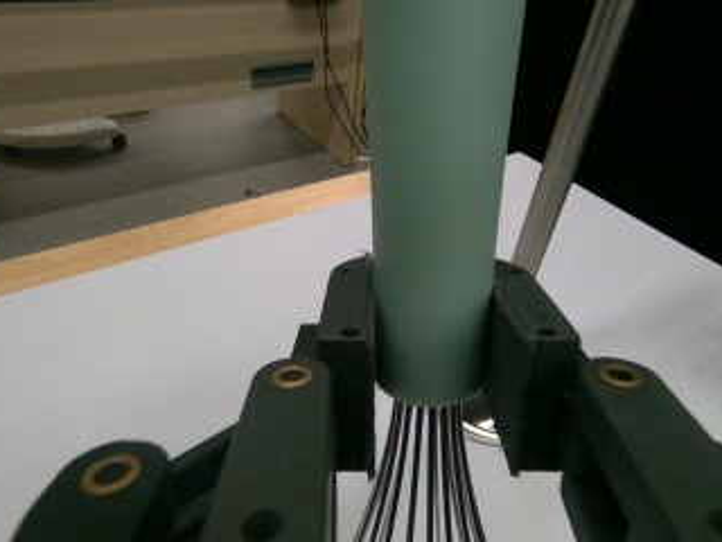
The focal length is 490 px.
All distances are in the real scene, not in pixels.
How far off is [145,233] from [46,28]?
0.953m

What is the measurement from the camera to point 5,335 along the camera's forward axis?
0.363 metres

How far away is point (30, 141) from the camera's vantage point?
1593mm

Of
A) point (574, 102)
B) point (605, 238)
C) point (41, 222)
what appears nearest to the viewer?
point (574, 102)

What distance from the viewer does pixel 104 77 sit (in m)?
1.241

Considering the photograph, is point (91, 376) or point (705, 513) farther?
point (91, 376)

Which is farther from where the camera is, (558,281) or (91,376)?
(558,281)

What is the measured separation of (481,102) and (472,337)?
42mm

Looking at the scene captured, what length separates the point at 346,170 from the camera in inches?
70.83

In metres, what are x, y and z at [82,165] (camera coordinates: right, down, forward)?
(-0.947, -0.357, 1.675)

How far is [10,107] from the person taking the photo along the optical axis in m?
1.176

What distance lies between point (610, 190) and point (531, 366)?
3.592ft

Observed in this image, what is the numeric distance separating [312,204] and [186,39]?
98.2cm

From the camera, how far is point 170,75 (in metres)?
1.319

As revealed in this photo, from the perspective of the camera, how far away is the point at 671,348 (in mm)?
408

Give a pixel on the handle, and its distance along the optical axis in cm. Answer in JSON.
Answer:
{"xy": [445, 226], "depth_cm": 7.9}

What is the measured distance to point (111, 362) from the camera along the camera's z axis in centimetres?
35.4

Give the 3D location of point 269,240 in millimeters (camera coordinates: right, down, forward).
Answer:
(-89, -30, 480)
